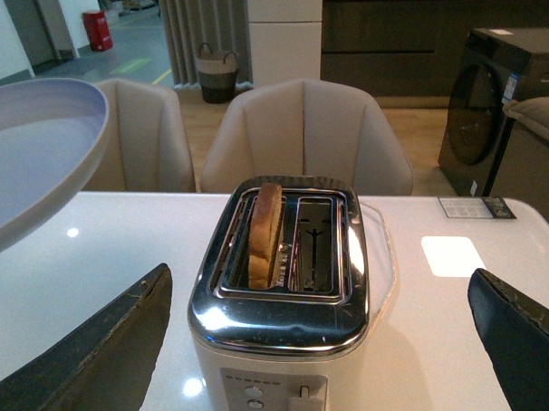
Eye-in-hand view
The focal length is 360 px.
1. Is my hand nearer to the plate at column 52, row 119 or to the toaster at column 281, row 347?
toaster
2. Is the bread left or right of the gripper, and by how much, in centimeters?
left: 2.9
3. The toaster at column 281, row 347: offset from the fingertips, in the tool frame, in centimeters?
left: 1.4, down: 14.8, forward: 9.1
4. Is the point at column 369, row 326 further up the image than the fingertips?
no
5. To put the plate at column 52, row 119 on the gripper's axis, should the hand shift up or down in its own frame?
down
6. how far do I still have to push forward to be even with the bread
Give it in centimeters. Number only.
19.1
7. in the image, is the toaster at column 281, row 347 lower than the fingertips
yes
